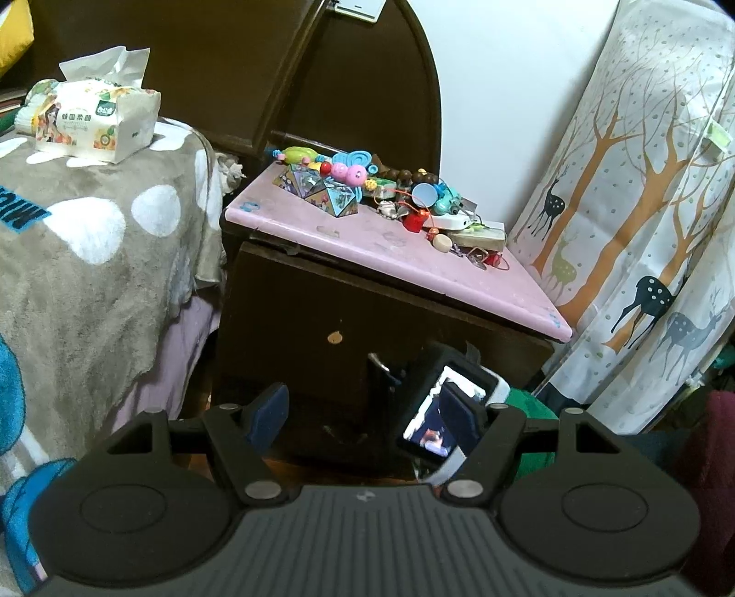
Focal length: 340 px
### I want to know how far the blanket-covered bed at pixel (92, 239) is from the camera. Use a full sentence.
The camera sees the blanket-covered bed at pixel (92, 239) at a depth of 0.196 m.

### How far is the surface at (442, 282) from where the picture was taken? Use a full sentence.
The surface at (442, 282) is at a depth of 0.375 m.

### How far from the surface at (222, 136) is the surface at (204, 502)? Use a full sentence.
The Euclidean distance from the surface at (204, 502) to the surface at (222, 136) measures 0.504 m.

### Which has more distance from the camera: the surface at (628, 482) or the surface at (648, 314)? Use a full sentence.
Looking at the surface at (648, 314) and the surface at (628, 482), the one further back is the surface at (648, 314).

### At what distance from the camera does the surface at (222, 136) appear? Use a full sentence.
The surface at (222, 136) sits 0.427 m from the camera.

